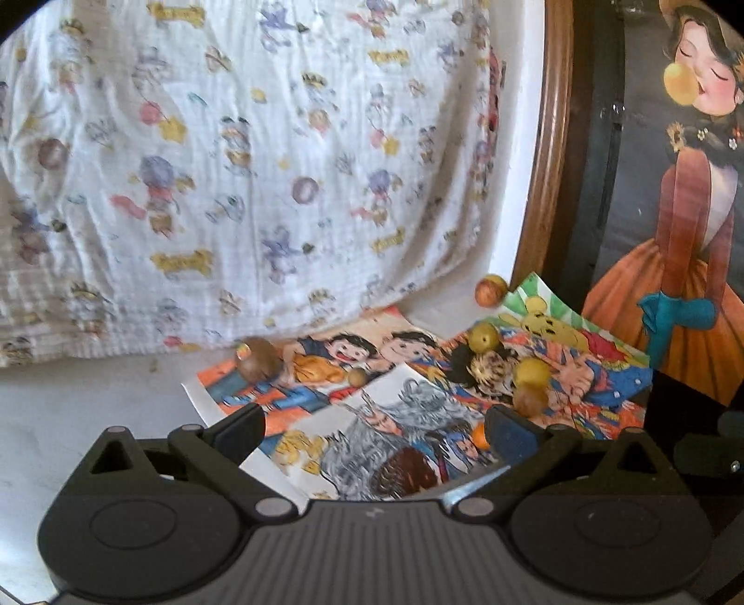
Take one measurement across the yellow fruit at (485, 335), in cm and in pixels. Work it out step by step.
Actual size ≈ 5.4 cm
Edge pixels: (468, 342), (498, 331)
Size in the image = sqrt((498 - 468)^2 + (342 - 331)^2) = 32 px
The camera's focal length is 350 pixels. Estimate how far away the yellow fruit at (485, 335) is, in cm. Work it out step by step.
Depth = focal length * actual size / size in the image = 350 * 5.4 / 32 = 59.1 cm
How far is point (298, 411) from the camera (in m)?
0.392
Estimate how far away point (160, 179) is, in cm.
28.6
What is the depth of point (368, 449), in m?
0.351
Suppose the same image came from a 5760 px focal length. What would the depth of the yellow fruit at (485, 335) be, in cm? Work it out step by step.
Depth = focal length * actual size / size in the image = 5760 * 5.4 / 32 = 972.0 cm
